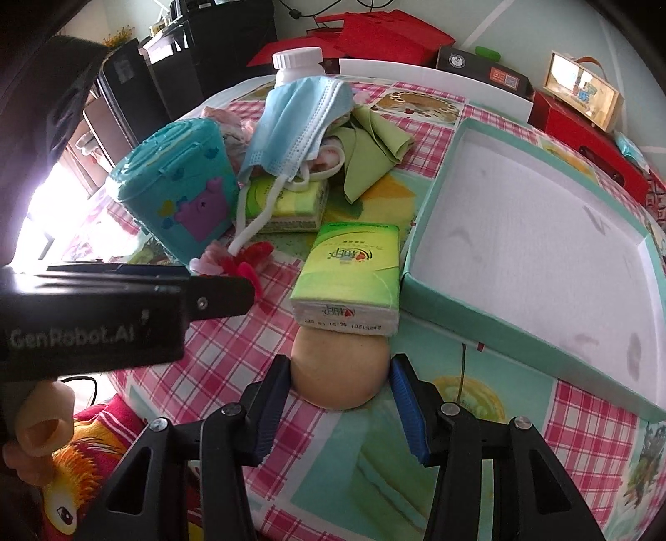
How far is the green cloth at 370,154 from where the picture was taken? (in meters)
0.178 meters

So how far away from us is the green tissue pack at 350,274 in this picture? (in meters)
0.110 meters

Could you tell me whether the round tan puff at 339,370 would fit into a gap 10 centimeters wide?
yes

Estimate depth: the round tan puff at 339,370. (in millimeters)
107 millimeters

